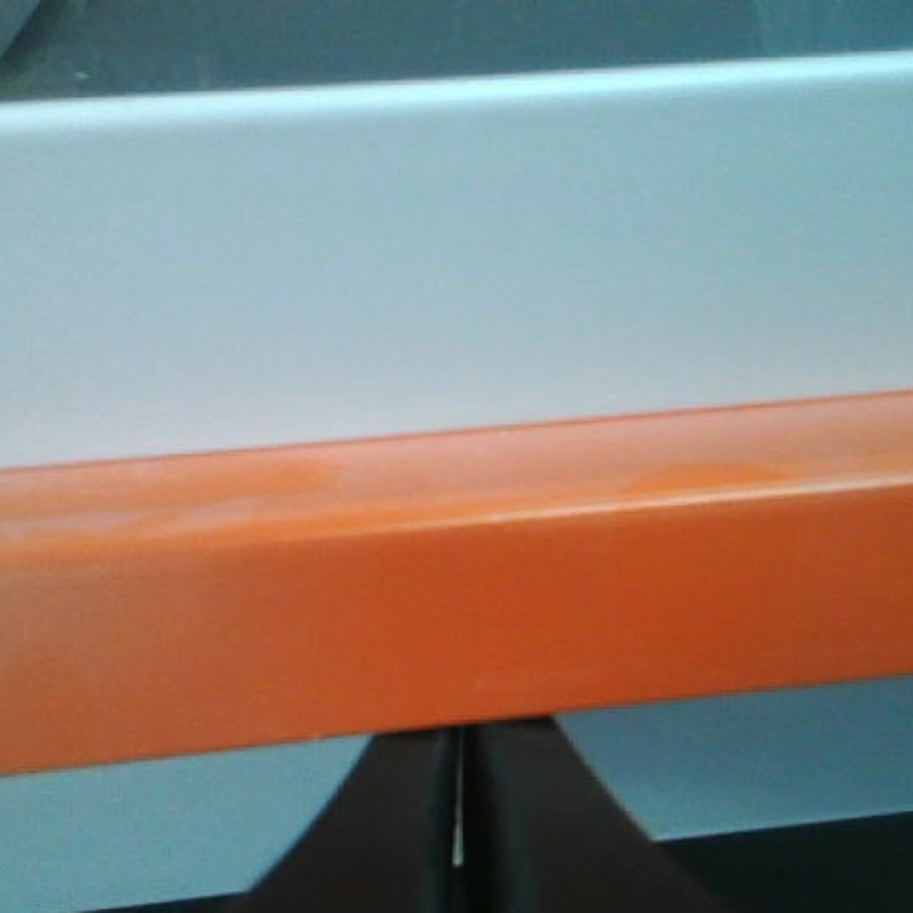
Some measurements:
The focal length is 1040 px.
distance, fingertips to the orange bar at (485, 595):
1.1 in
